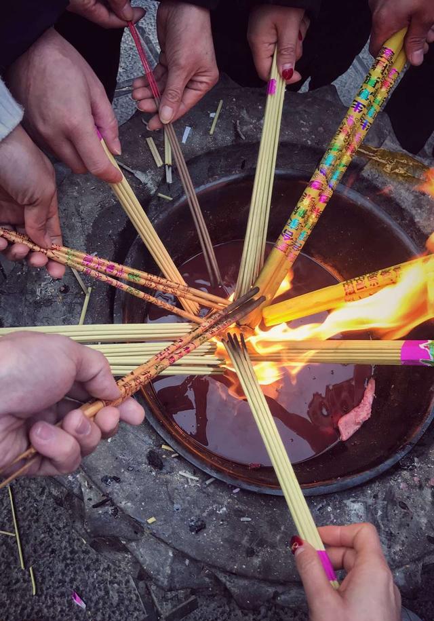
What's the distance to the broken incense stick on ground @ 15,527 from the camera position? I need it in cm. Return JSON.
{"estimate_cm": 85.7}
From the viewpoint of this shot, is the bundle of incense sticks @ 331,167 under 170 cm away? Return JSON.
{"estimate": true}
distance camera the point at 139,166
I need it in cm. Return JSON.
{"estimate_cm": 86.1}
